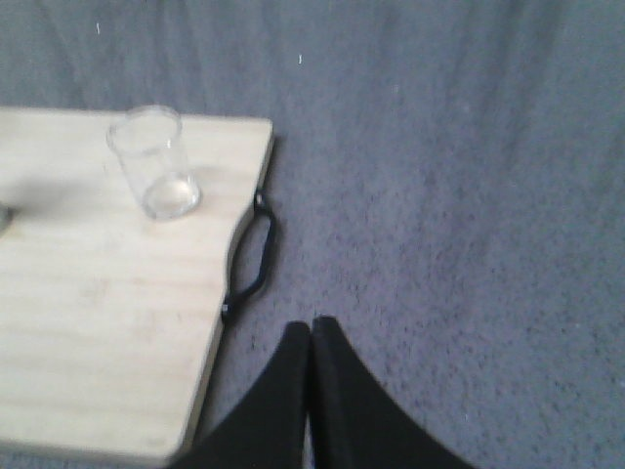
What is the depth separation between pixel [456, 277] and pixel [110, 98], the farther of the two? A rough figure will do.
17 cm
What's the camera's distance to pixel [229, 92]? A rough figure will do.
50 cm
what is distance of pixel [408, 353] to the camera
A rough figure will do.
29 cm
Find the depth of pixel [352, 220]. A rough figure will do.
36 cm
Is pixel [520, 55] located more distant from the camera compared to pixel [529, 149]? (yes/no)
Yes
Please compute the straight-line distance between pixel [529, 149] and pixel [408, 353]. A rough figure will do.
23 cm
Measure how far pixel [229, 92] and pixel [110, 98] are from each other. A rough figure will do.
12 cm
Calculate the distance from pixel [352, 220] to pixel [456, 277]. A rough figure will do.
9 cm
